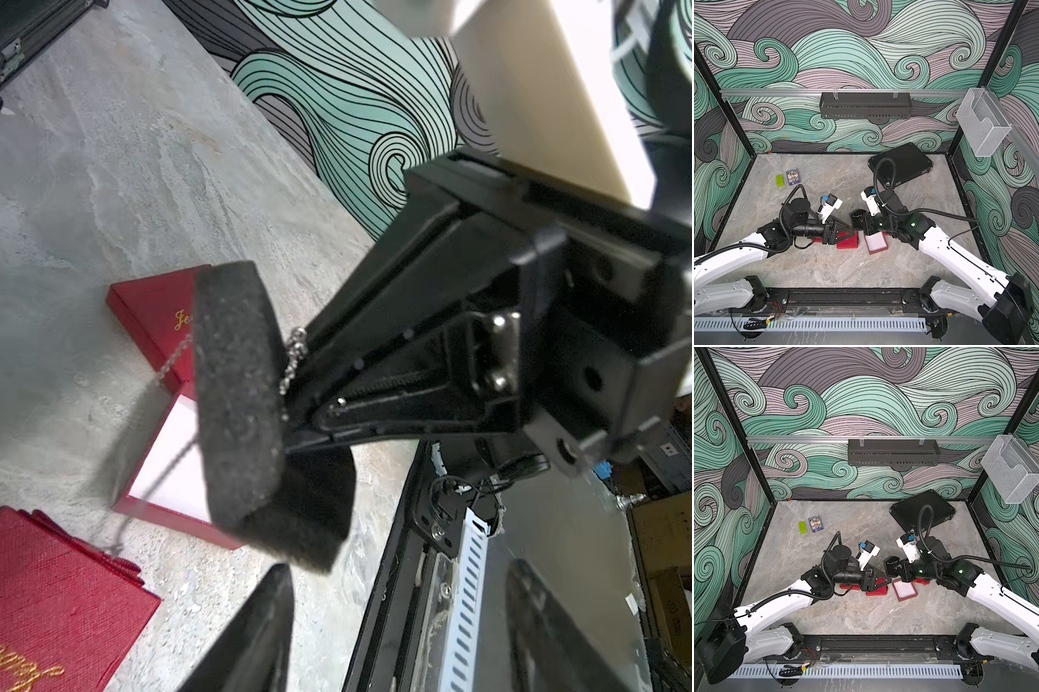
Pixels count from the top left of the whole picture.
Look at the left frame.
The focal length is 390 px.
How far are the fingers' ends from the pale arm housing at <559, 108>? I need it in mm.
109
